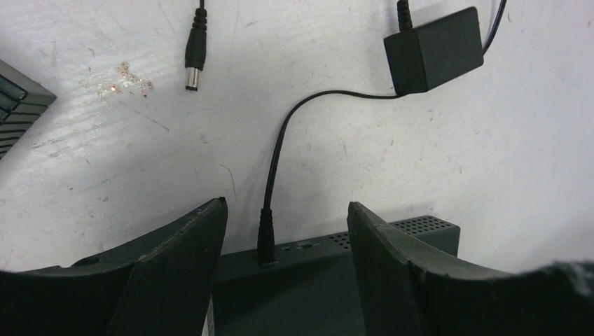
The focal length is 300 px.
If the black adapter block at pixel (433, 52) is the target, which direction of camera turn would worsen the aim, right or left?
left

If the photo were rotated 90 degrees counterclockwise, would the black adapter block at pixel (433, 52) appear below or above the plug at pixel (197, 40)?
above

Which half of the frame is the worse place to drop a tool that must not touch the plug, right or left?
left

